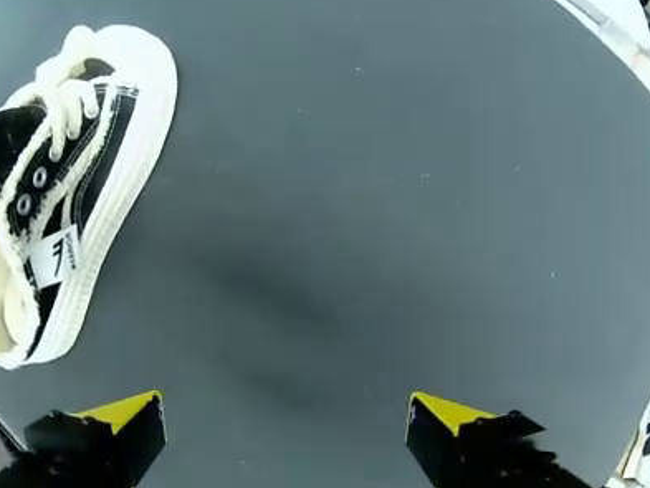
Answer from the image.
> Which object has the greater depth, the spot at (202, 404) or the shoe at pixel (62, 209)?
Looks like the spot at (202, 404).
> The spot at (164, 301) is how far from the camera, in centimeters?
About 20.6 centimeters.
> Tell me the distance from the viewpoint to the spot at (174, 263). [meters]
0.210 meters from the camera.
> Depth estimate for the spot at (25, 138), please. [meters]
0.123 meters from the camera.
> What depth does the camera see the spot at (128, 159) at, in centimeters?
Its depth is about 18.9 centimeters.
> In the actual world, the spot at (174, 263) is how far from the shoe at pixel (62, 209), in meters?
0.082 meters
